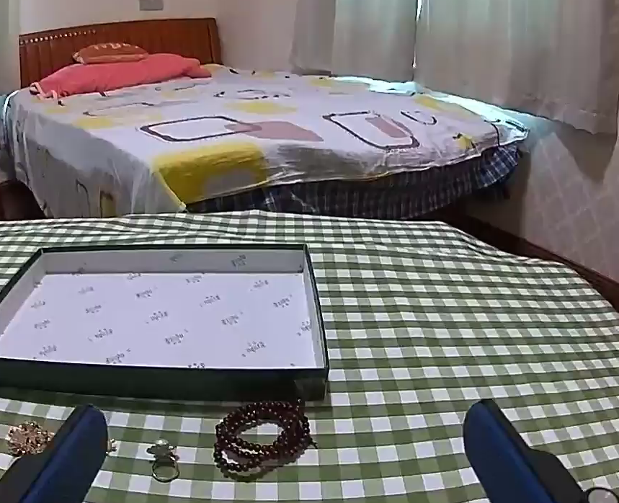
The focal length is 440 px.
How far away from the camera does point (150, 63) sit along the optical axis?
6.962 feet

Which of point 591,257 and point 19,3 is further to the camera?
point 19,3

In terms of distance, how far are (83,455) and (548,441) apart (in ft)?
1.109

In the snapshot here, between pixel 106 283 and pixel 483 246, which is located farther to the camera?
pixel 483 246

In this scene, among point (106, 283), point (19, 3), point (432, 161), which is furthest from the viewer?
point (19, 3)

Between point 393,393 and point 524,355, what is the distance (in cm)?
15.4

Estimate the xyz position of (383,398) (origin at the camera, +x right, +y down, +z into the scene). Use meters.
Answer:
(0.060, 0.117, 0.337)

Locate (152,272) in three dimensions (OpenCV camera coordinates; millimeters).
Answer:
(-182, 23, 489)

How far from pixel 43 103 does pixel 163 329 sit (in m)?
1.771

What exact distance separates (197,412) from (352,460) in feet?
0.400

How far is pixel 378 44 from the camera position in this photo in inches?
71.61

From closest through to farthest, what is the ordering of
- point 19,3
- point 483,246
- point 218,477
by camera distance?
point 218,477 → point 483,246 → point 19,3

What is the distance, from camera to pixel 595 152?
4.458ft

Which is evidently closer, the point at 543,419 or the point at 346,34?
the point at 543,419

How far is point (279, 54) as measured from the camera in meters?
2.451

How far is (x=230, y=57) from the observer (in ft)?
9.110

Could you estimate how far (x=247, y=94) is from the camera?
1.501m

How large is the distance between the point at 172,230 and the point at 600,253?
5.102 feet

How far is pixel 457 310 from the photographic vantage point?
0.460 m

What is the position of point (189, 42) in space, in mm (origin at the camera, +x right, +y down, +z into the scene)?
(-781, -1426, 2675)

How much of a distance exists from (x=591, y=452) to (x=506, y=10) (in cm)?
160.3

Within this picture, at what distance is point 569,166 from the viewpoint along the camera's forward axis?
4.762 ft

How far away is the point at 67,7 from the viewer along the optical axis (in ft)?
6.753
